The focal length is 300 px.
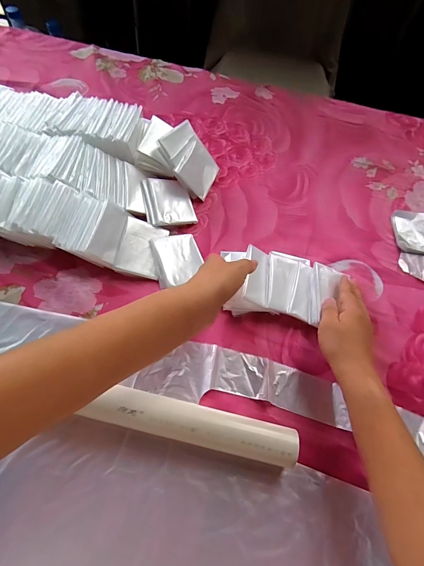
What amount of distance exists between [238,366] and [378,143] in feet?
1.693

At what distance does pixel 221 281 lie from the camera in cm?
29.9

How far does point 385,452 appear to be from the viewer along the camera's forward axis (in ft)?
0.914

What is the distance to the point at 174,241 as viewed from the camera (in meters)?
0.454

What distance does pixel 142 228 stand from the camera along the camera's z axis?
451 millimetres

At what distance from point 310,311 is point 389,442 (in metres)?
0.174

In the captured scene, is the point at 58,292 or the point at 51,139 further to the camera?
the point at 51,139

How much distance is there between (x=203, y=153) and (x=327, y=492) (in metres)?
0.504

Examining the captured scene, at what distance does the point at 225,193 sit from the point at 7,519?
0.499m

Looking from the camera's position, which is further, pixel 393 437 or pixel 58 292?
pixel 58 292

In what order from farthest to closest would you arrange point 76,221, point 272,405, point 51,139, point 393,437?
1. point 51,139
2. point 76,221
3. point 272,405
4. point 393,437

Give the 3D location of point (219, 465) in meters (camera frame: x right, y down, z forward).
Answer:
(0.009, 0.202, 0.336)

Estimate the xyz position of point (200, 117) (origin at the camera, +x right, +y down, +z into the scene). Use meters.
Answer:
(-0.022, -0.323, 0.594)

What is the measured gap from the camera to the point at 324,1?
987 millimetres

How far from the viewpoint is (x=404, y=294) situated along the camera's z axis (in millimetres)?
452

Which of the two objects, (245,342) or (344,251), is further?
(344,251)

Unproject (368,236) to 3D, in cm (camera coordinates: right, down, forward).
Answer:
(25.7, -7.7, 49.9)

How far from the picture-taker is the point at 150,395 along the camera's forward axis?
0.328m

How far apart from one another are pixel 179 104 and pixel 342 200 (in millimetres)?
371

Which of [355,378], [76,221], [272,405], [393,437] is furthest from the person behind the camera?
[76,221]

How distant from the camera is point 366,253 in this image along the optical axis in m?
0.483

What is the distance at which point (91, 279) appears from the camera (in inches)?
16.63

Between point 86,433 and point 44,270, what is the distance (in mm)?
221
